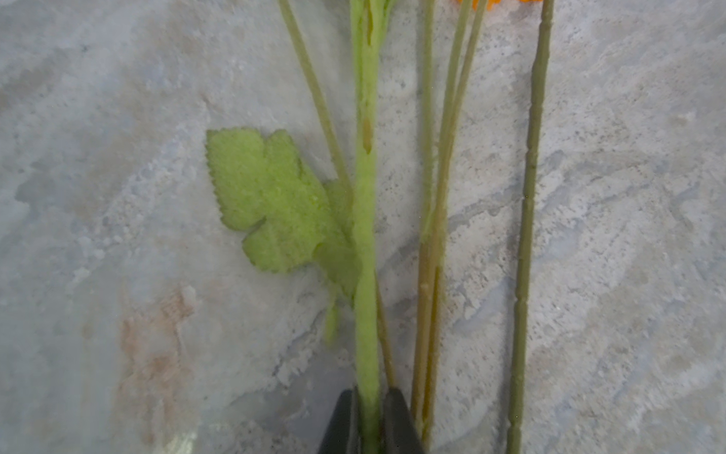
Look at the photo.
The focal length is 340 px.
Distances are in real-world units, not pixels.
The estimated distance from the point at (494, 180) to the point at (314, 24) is 3.5 inches.
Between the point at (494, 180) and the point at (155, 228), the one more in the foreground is the point at (155, 228).
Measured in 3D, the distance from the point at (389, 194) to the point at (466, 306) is 1.8 inches.
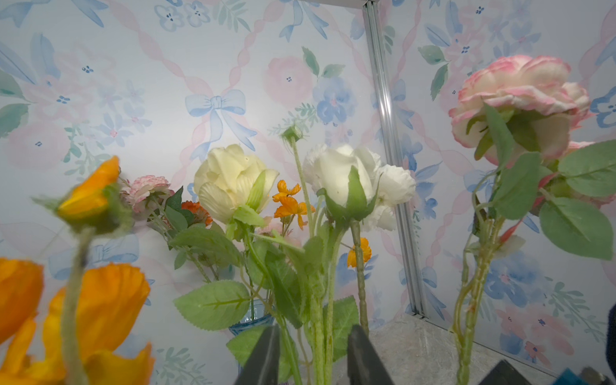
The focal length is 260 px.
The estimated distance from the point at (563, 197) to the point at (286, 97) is 25.6 inches.
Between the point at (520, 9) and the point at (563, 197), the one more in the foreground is the point at (563, 197).
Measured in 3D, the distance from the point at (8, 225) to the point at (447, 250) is 38.9 inches.
